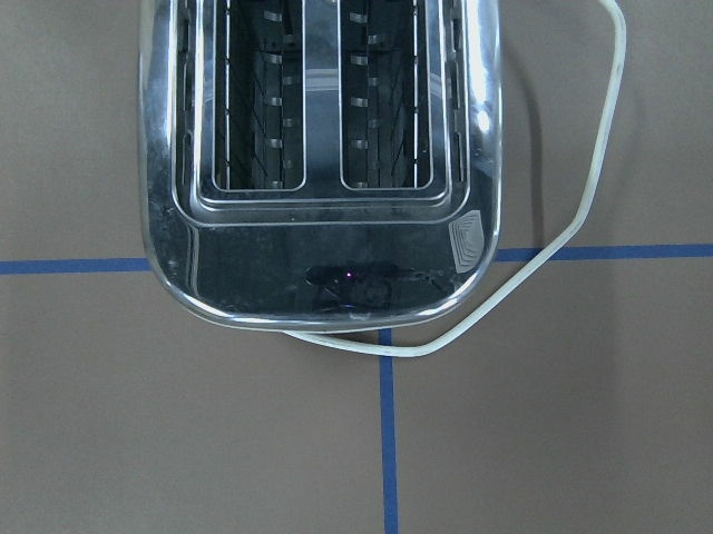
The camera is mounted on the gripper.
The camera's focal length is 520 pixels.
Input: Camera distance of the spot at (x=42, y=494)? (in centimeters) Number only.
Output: 37.8
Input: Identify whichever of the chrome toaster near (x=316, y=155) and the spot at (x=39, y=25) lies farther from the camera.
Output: spot at (x=39, y=25)
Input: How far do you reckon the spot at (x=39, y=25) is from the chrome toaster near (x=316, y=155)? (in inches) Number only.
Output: 13.4
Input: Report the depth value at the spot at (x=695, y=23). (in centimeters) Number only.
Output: 41.7
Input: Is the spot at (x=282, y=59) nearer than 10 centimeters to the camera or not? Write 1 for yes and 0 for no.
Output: 0
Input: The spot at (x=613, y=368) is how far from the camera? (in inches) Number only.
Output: 15.5
